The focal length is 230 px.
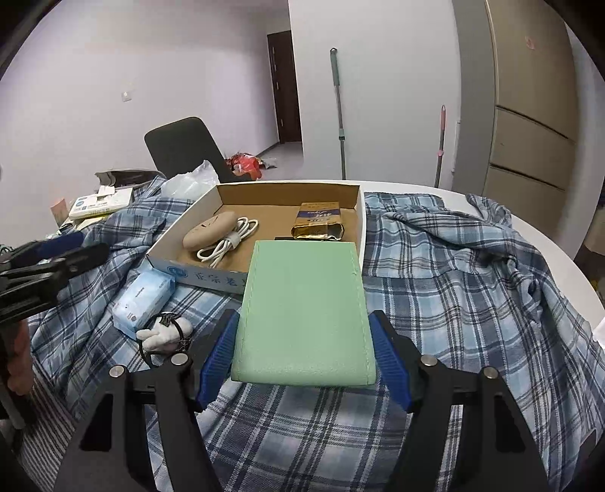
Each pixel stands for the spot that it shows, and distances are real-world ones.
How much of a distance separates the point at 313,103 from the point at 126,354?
4.578 ft

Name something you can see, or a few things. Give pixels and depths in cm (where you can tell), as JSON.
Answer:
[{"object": "green stitched pouch", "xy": [305, 314], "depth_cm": 11.8}, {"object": "table", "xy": [561, 268]}, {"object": "plaid shirt", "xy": [454, 303], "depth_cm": 18.2}]

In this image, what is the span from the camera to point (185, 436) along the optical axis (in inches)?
1.60

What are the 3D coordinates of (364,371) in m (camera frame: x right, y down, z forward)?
(0.029, 0.055, 0.095)

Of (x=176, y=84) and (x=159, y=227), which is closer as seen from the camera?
(x=159, y=227)

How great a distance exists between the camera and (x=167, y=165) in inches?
35.59

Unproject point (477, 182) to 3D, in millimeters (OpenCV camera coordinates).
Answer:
(801, -318, 796)

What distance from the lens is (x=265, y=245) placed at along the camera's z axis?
0.509ft

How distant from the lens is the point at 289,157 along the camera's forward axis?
3199 millimetres

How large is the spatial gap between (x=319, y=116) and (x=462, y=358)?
1.366 meters

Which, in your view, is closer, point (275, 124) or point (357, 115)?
point (357, 115)

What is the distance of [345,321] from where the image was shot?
0.377 feet

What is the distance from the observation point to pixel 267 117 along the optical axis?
10.963 feet

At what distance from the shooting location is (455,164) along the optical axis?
1.089 meters

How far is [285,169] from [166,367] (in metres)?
2.938

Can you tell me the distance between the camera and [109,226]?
28.0 cm

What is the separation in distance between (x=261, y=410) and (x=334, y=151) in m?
1.381

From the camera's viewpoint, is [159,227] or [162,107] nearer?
[159,227]
